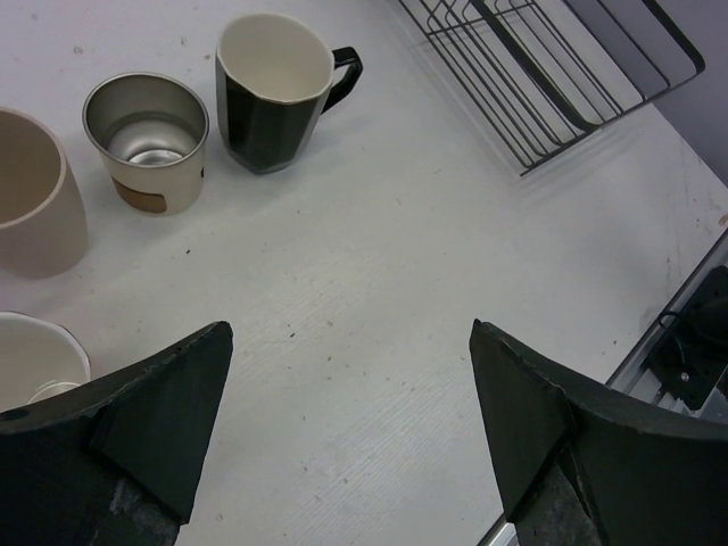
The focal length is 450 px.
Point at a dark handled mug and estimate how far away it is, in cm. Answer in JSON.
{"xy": [274, 65], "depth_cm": 32.7}
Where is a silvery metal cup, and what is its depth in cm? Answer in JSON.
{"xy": [145, 120], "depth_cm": 33.4}
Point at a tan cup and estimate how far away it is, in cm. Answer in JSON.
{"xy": [43, 232], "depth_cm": 25.1}
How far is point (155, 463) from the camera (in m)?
0.097
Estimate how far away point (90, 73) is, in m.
0.379
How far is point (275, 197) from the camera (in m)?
0.396
